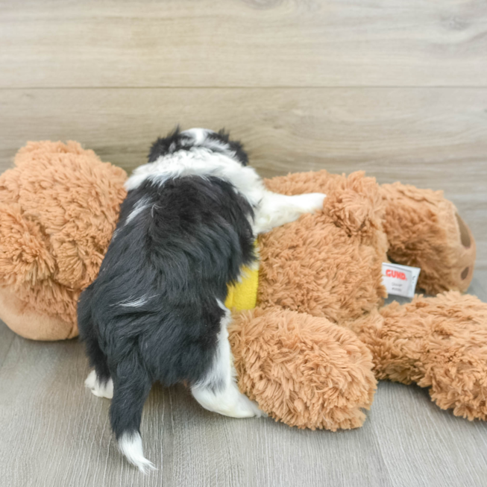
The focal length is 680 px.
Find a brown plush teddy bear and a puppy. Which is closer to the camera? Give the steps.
Brown plush teddy bear: pixel (296, 289), depth ≈ 55.3 cm
Puppy: pixel (176, 280), depth ≈ 47.8 cm
Comparison: 47.8 < 55.3
Closer to the camera: puppy
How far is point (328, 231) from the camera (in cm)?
55.7
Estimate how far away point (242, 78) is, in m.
0.63
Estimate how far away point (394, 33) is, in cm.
61.3
